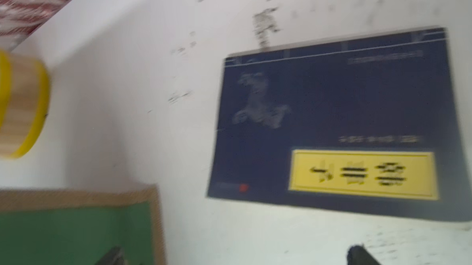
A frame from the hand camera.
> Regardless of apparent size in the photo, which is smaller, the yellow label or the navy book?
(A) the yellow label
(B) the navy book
A
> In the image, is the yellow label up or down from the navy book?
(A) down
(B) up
A
